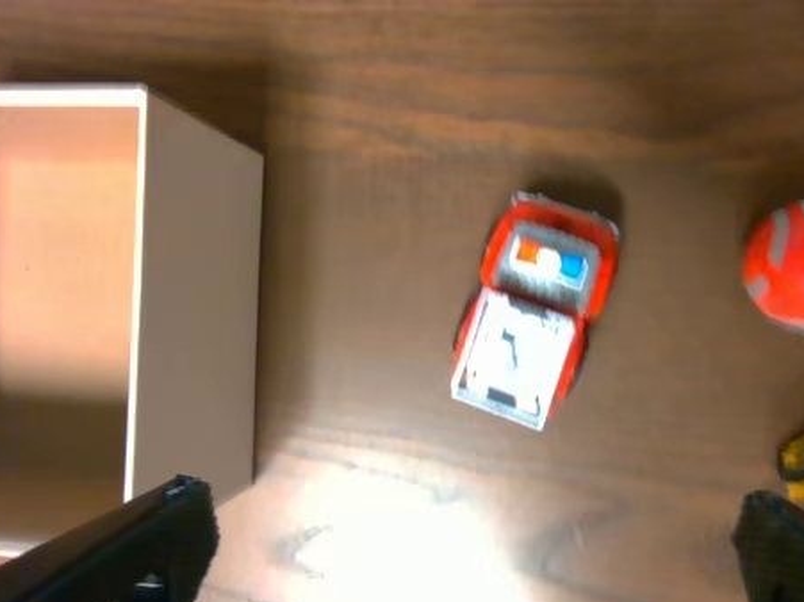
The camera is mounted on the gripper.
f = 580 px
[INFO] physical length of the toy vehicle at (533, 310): 3.9 in
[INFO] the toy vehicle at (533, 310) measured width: 1.8 in
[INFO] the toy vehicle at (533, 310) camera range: 9.0 in
